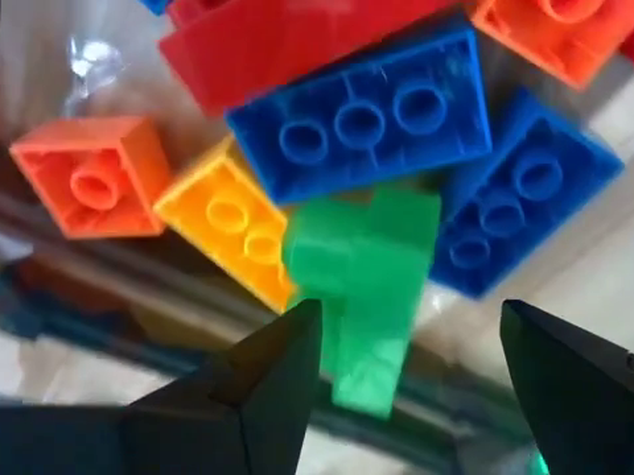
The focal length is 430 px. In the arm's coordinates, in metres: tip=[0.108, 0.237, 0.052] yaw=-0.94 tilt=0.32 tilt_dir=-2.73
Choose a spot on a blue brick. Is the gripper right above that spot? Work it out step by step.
Blue brick: pixel (378, 120)
Spot straight below the gripper: (414, 309)
Offset right in the image: about -0.012 m
Offset up in the image: about 0.038 m
Image right, in the arm's axes = (cos(yaw), sin(yaw)) = (cos(-0.94), sin(-0.94)) = (0.590, -0.808)
Image up, in the arm's axes = (-sin(yaw), cos(yaw)) = (0.808, 0.590)
Move = offset right * image right + offset up * image up = -0.012 * (0.590, -0.808) + 0.038 * (0.808, 0.590) = (0.024, 0.032) m
Target = tip + move = (0.108, 0.237) + (0.024, 0.032) = (0.132, 0.269) m
Distance to move = sqrt(0.024^2 + 0.032^2) = 0.040 m
Lined up (within 0.02 m)? 0.040 >= 0.02, so no
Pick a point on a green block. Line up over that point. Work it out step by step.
Green block: pixel (358, 246)
Spot straight below the gripper: (414, 309)
Offset right in the image: about -0.015 m
Offset up in the image: about 0.017 m
Image right, in the arm's axes = (cos(yaw), sin(yaw)) = (cos(-0.94), sin(-0.94)) = (0.590, -0.808)
Image up, in the arm's axes = (-sin(yaw), cos(yaw)) = (0.808, 0.590)
Move = offset right * image right + offset up * image up = -0.015 * (0.590, -0.808) + 0.017 * (0.808, 0.590) = (0.005, 0.022) m
Target = tip + move = (0.108, 0.237) + (0.005, 0.022) = (0.113, 0.259) m
Distance to move = sqrt(0.005^2 + 0.022^2) = 0.023 m
Lined up to begin with (within 0.02 m)? 0.023 >= 0.02, so no
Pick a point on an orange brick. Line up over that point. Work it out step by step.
Orange brick: pixel (90, 160)
Spot straight below the gripper: (414, 309)
Offset right in the image: about -0.095 m
Offset up in the image: about 0.026 m
Image right, in the arm's axes = (cos(yaw), sin(yaw)) = (cos(-0.94), sin(-0.94)) = (0.590, -0.808)
Image up, in the arm's axes = (-sin(yaw), cos(yaw)) = (0.808, 0.590)
Move = offset right * image right + offset up * image up = -0.095 * (0.590, -0.808) + 0.026 * (0.808, 0.590) = (-0.035, 0.092) m
Target = tip + move = (0.108, 0.237) + (-0.035, 0.092) = (0.073, 0.329) m
Distance to move = sqrt((-0.035)^2 + 0.092^2) = 0.098 m
Lined up to begin with (within 0.02 m)? 0.098 >= 0.02, so no
